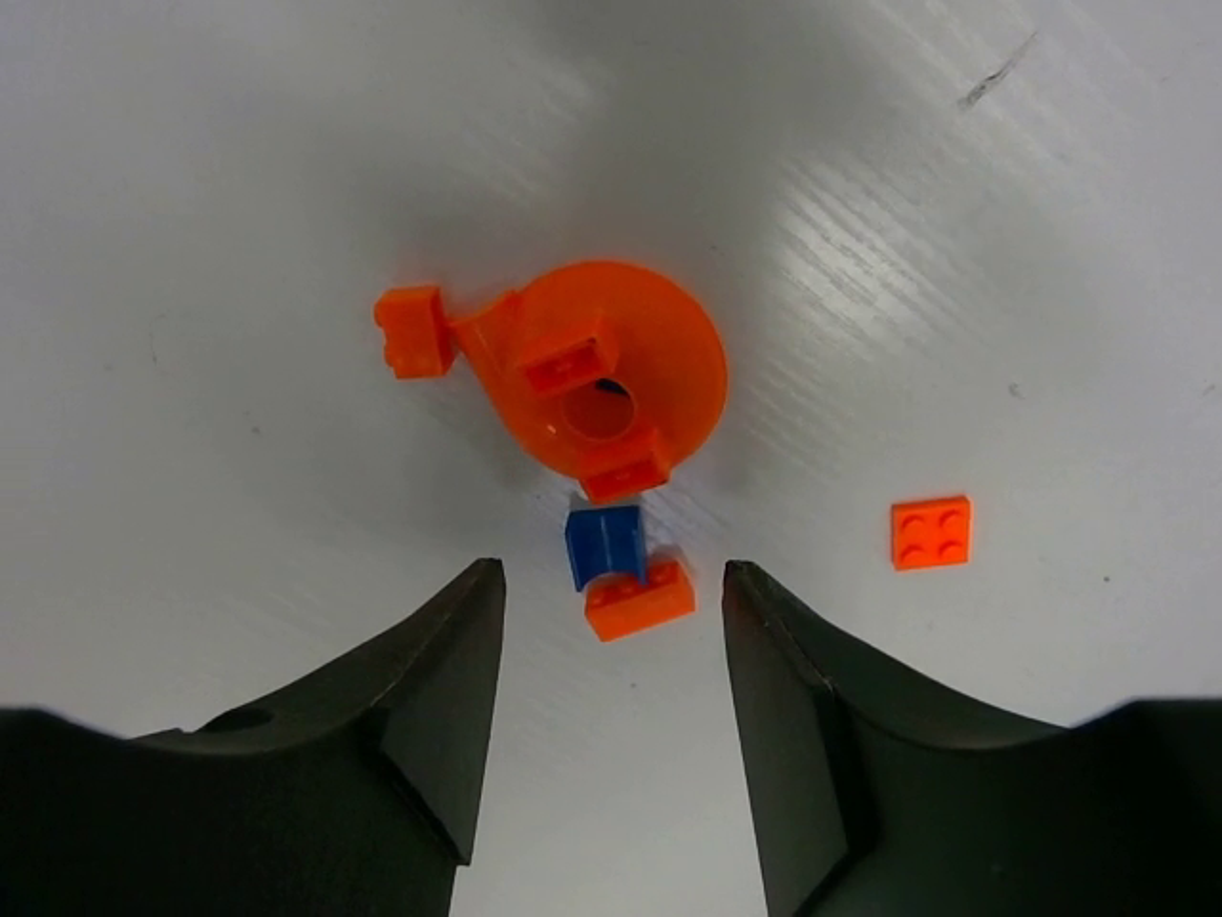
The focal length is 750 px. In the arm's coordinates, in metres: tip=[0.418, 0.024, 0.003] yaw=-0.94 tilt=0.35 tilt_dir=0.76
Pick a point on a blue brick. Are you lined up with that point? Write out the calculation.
Blue brick: at (606, 545)
Going straight down, the gripper lands at: (614, 529)
Offset right in the image: about -0.002 m
Offset up in the image: about -0.004 m
Image right, in the arm's axes = (cos(yaw), sin(yaw)) = (cos(-0.94), sin(-0.94)) = (0.590, -0.808)
Image up, in the arm's axes = (-sin(yaw), cos(yaw)) = (0.808, 0.590)
Move = offset right * image right + offset up * image up = -0.002 * (0.590, -0.808) + (-0.004) * (0.808, 0.590) = (-0.004, -0.001) m
New position = tip + move = (0.418, 0.024) + (-0.004, -0.001) = (0.414, 0.023) m
Distance to move = sqrt((-0.004)^2 + (-0.001)^2) = 0.004 m
Lined up (within 0.02 m)? 0.004 < 0.02, so yes
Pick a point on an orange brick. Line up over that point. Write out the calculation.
Orange brick: at (640, 598)
Going straight down, the gripper lands at: (614, 529)
Offset right in the image: about 0.005 m
Offset up in the image: about -0.016 m
Image right, in the arm's axes = (cos(yaw), sin(yaw)) = (cos(-0.94), sin(-0.94)) = (0.590, -0.808)
Image up, in the arm's axes = (-sin(yaw), cos(yaw)) = (0.808, 0.590)
Move = offset right * image right + offset up * image up = 0.005 * (0.590, -0.808) + (-0.016) * (0.808, 0.590) = (-0.010, -0.013) m
New position = tip + move = (0.418, 0.024) + (-0.010, -0.013) = (0.408, 0.011) m
Distance to move = sqrt((-0.010)^2 + (-0.013)^2) = 0.016 m
Lined up to begin with (within 0.02 m)? 0.016 < 0.02, so yes
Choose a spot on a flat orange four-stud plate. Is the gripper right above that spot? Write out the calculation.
Flat orange four-stud plate: at (930, 533)
Going straight down, the gripper lands at: (614, 529)
Offset right in the image: about 0.069 m
Offset up in the image: about -0.001 m
Image right, in the arm's axes = (cos(yaw), sin(yaw)) = (cos(-0.94), sin(-0.94)) = (0.590, -0.808)
Image up, in the arm's axes = (-sin(yaw), cos(yaw)) = (0.808, 0.590)
Move = offset right * image right + offset up * image up = 0.069 * (0.590, -0.808) + (-0.001) * (0.808, 0.590) = (0.040, -0.056) m
New position = tip + move = (0.418, 0.024) + (0.040, -0.056) = (0.458, -0.032) m
Distance to move = sqrt(0.040^2 + (-0.056)^2) = 0.069 m
Lined up (within 0.02 m)? 0.069 >= 0.02, so no
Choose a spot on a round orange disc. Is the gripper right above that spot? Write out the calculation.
Round orange disc: at (673, 335)
Going straight down, the gripper lands at: (614, 529)
Offset right in the image: about 0.011 m
Offset up in the image: about 0.046 m
Image right, in the arm's axes = (cos(yaw), sin(yaw)) = (cos(-0.94), sin(-0.94)) = (0.590, -0.808)
Image up, in the arm's axes = (-sin(yaw), cos(yaw)) = (0.808, 0.590)
Move = offset right * image right + offset up * image up = 0.011 * (0.590, -0.808) + 0.046 * (0.808, 0.590) = (0.044, 0.018) m
New position = tip + move = (0.418, 0.024) + (0.044, 0.018) = (0.462, 0.042) m
Distance to move = sqrt(0.044^2 + 0.018^2) = 0.048 m
Lined up (within 0.02 m)? 0.048 >= 0.02, so no
